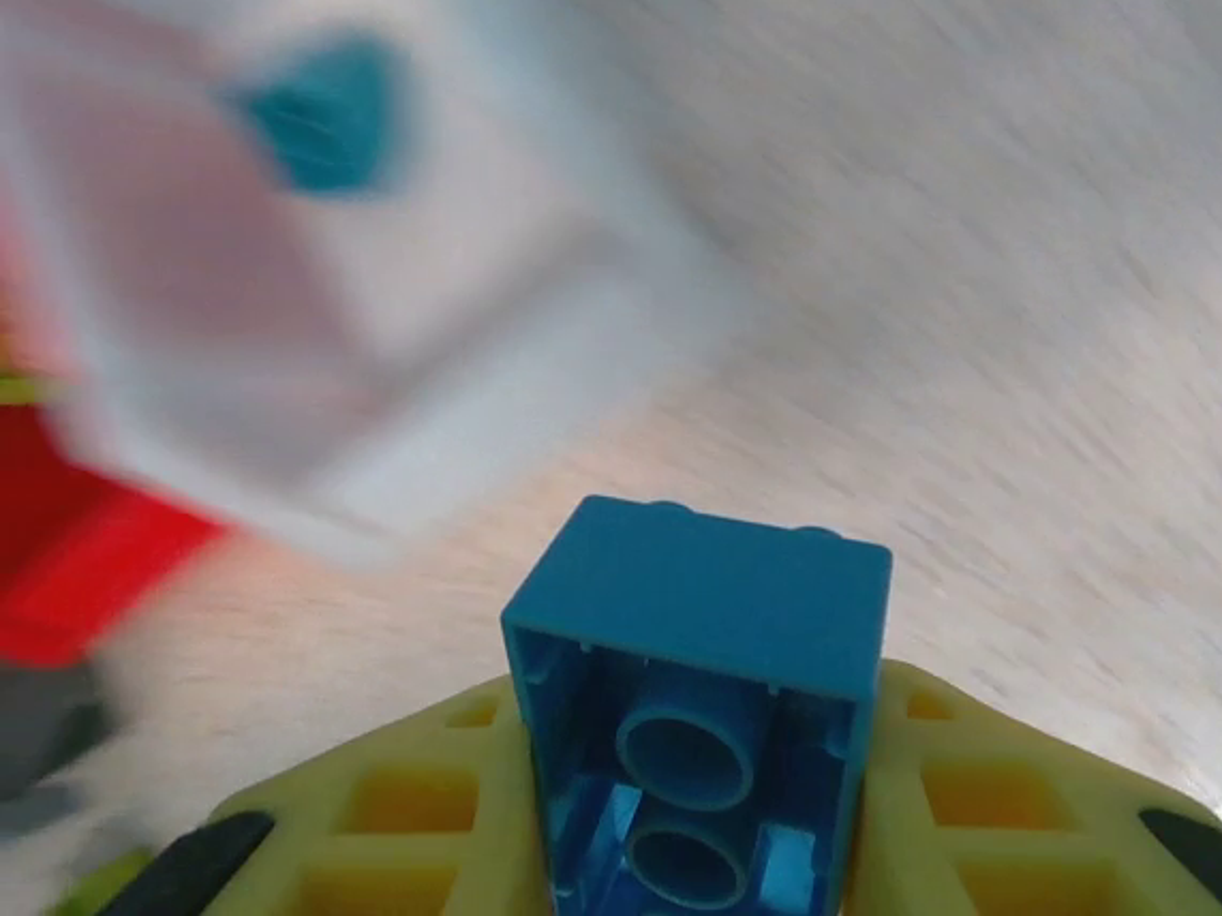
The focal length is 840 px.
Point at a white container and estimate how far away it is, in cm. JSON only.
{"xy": [330, 371], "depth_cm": 21.1}
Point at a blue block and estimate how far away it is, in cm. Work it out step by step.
Pixel: (696, 653)
Endpoints: (518, 697), (868, 741)
Size in the image = √((868 − 518)² + (741 − 697)²) = 353 px
True size ≈ 3.0 cm
Depth = focal length × true size ÷ size in the image = 840 × 3.0 ÷ 353 = 7.1 cm
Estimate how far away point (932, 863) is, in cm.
5.6
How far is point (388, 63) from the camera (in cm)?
22.4
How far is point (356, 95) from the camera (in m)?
0.214
